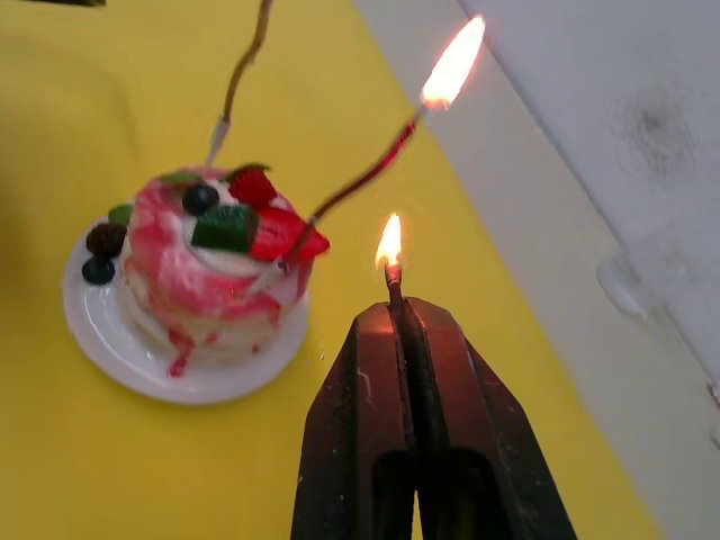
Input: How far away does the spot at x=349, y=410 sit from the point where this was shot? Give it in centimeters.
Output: Around 6.4 centimeters.
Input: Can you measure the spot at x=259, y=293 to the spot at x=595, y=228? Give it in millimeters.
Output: It's about 471 millimeters.
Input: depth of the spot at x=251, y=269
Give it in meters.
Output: Close to 0.179 meters.
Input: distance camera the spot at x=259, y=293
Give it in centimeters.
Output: I'd say 18.2 centimeters.
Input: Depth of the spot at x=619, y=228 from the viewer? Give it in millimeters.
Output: Somewhere near 572 millimeters.
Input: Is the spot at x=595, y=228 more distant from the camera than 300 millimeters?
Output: Yes.
